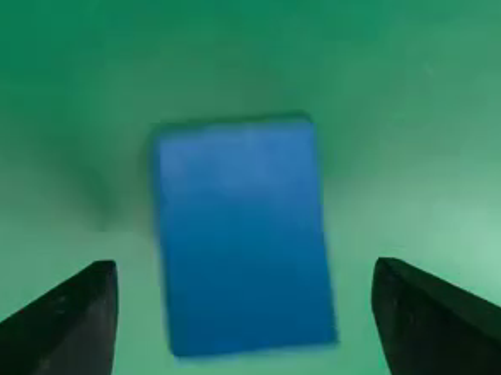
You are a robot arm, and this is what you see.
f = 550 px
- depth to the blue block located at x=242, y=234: 4 in
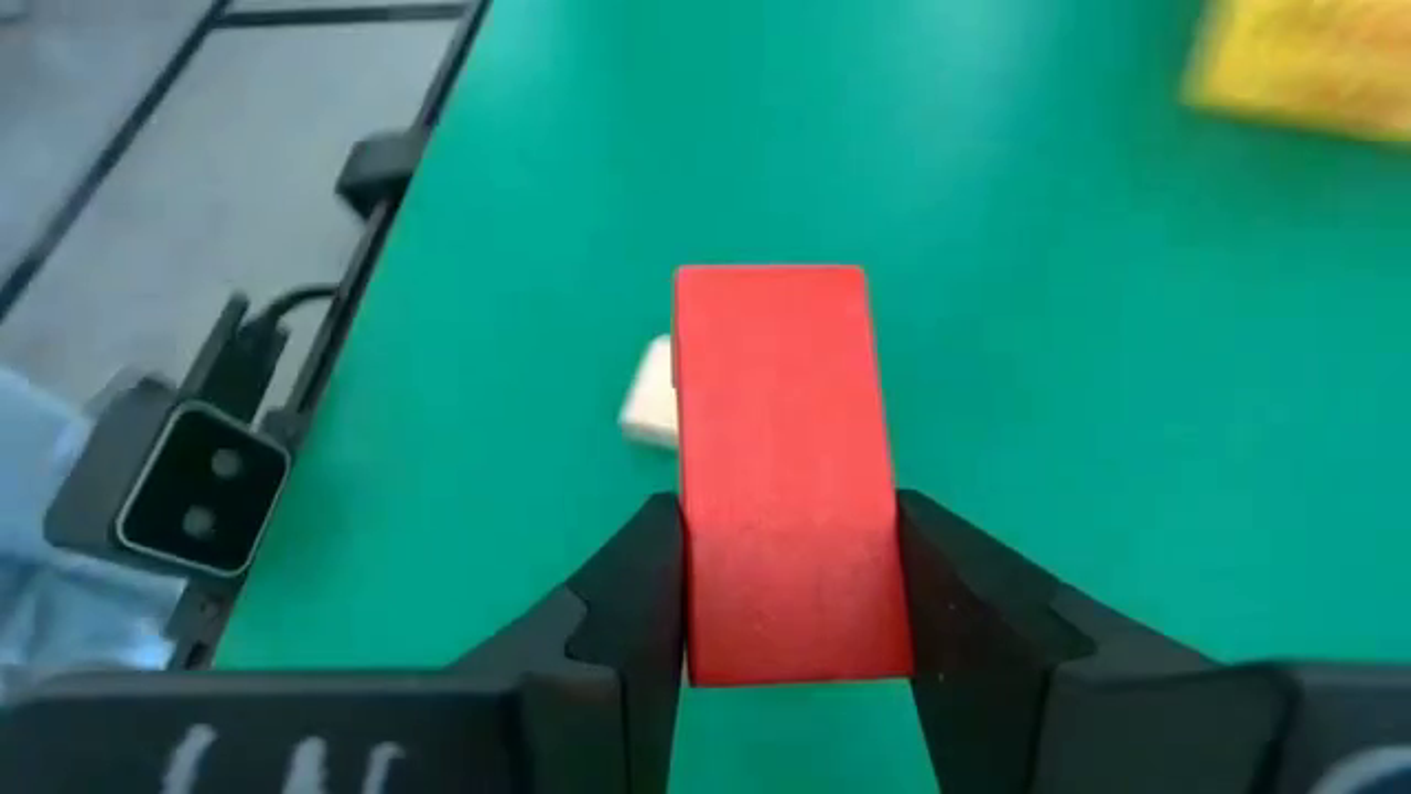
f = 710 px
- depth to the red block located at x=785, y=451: 4 in
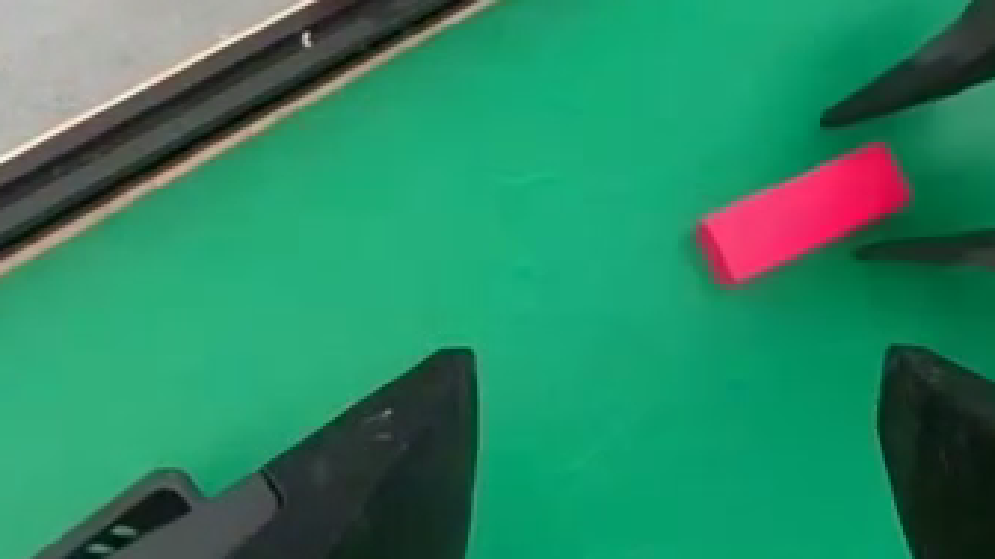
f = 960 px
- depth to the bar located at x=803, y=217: 13 in
